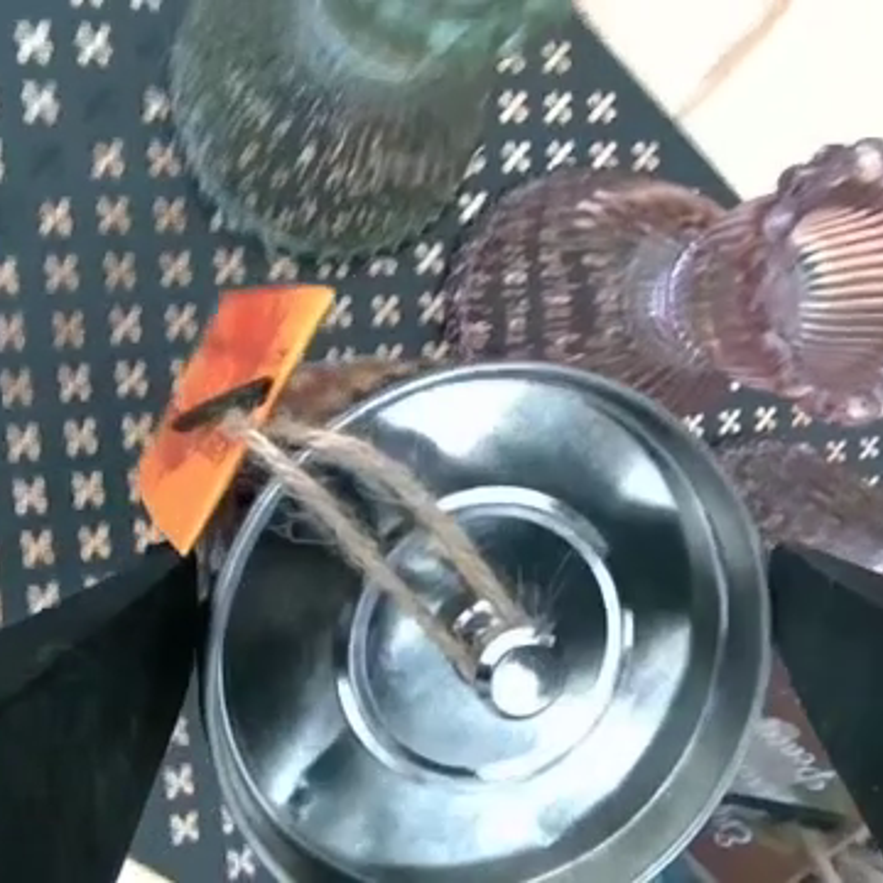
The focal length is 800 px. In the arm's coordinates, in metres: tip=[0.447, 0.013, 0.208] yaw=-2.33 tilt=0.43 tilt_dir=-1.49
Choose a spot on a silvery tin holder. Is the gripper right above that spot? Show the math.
Silvery tin holder: pixel (538, 773)
Where the gripper would land: (494, 587)
Gap right in the image ≈ 0.003 m
Gap up in the image ≈ -0.023 m
Image right, in the arm's axes = (cos(yaw), sin(yaw)) = (cos(-2.33), sin(-2.33)) = (-0.688, -0.725)
Image up, in the arm's axes = (-sin(yaw), cos(yaw)) = (0.725, -0.688)
Move = gap right × image right + gap up × image up = 0.003 × (-0.688, -0.725) + (-0.023) × (0.725, -0.688) = (-0.019, 0.014) m
Goal = tip + move = (0.447, 0.013) + (-0.019, 0.014) = (0.428, 0.027) m
Length of the move = √((-0.019)² + 0.014²) = 0.024 m
Lined up (within 0.02 m)? 0.024 ≥ 0.02, so no
